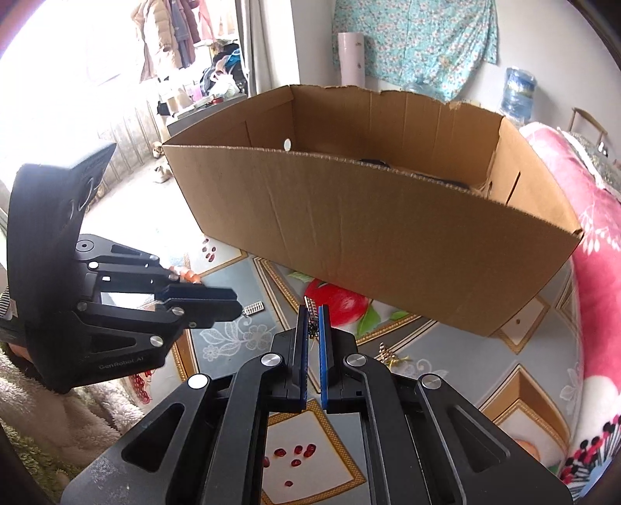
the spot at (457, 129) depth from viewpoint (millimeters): 228
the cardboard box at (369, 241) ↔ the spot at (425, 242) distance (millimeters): 33
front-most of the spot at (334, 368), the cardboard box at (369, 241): spot at (334, 368)
